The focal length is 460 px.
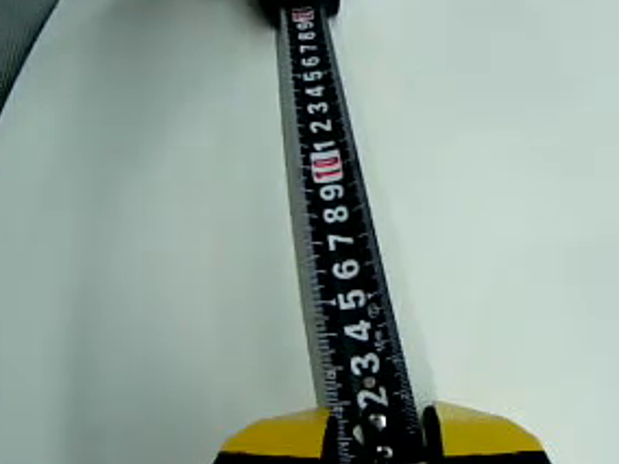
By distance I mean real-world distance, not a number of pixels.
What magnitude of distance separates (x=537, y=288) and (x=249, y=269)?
0.321 ft

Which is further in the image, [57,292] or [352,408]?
[57,292]

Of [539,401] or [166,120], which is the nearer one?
[539,401]

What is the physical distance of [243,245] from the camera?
16.5 centimetres

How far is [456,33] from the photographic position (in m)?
0.20

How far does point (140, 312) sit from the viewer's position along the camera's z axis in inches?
6.22

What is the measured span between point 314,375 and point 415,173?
0.271ft

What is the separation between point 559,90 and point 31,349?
0.818 ft

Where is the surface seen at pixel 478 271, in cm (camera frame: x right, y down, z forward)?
(5.6, 1.4, 14.6)

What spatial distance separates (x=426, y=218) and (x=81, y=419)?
5.64 inches

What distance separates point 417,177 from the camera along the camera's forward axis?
167mm

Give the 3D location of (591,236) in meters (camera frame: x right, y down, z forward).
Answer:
(0.100, 0.003, 0.143)

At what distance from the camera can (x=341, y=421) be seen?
0.12m

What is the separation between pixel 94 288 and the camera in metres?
0.17

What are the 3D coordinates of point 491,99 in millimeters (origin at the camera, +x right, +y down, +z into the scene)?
(77, -56, 180)

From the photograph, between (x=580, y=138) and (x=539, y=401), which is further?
(x=580, y=138)

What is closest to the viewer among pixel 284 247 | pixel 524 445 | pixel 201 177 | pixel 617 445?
pixel 524 445

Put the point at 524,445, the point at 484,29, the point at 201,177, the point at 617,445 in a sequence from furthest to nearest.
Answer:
the point at 484,29, the point at 201,177, the point at 617,445, the point at 524,445

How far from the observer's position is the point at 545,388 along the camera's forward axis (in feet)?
0.40

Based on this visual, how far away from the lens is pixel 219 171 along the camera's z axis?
0.18m

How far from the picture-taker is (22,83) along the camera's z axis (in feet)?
0.81

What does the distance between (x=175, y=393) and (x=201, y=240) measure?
0.185 feet

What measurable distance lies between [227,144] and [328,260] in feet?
0.24
